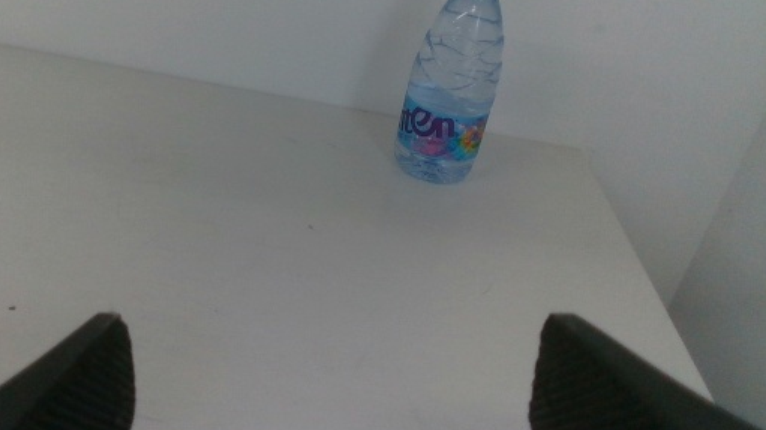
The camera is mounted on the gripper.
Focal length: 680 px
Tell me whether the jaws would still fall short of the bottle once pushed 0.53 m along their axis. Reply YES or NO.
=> NO
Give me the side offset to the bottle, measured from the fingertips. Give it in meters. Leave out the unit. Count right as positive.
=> 0.104
